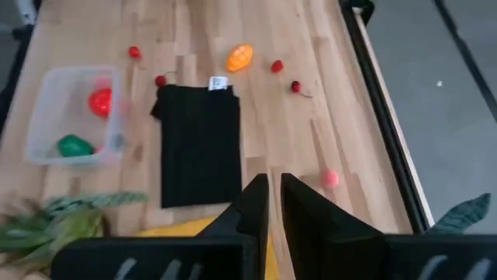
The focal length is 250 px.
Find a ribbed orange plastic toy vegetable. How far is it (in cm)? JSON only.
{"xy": [241, 54], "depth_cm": 52.7}
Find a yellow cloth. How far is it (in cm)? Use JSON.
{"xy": [189, 229], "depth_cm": 40.8}
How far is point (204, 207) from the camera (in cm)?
43.1
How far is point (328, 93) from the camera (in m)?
0.53
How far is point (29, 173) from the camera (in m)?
0.44
